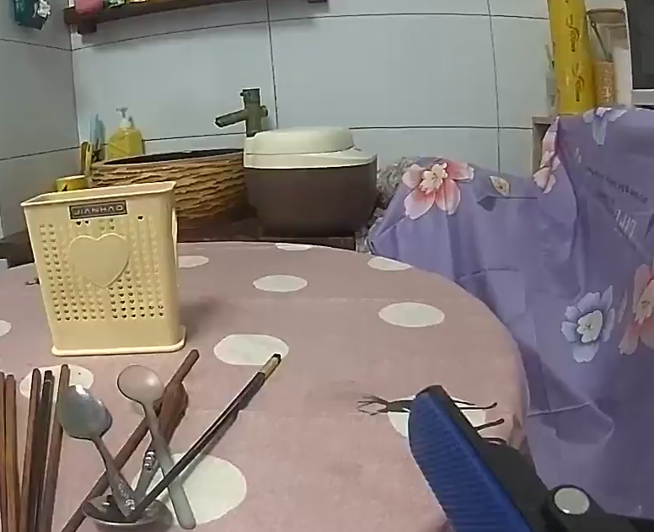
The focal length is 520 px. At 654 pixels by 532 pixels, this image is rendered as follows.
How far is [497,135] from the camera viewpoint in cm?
130.0

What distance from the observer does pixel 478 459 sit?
90mm

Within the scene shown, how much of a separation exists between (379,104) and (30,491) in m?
1.22

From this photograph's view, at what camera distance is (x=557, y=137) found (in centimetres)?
106.6

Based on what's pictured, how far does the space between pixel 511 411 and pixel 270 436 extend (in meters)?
0.18

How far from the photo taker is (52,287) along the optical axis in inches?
16.96

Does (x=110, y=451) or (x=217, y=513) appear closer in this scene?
(x=217, y=513)

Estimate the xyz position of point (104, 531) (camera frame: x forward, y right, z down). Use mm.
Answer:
(238, -113, 148)

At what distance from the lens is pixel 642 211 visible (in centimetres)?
72.8

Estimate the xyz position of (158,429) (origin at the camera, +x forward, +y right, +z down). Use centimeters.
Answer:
(32.2, -10.9, 11.1)

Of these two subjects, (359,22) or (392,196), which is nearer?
(392,196)

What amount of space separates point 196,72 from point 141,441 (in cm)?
117.9

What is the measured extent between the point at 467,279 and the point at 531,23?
822mm

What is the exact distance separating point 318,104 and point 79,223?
3.236ft

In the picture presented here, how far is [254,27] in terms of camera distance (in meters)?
1.25

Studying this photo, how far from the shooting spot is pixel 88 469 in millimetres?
290

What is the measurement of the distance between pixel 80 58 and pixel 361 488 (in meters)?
1.44

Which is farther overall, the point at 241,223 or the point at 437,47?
the point at 437,47

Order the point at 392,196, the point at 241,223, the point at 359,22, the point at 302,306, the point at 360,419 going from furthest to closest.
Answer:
the point at 359,22 → the point at 241,223 → the point at 392,196 → the point at 302,306 → the point at 360,419

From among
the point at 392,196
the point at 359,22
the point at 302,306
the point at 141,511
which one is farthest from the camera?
the point at 359,22

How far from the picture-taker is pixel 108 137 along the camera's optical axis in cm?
134.1

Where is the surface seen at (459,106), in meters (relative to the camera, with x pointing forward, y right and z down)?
(1.286, 0.363, -0.405)

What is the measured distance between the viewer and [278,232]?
3.025ft
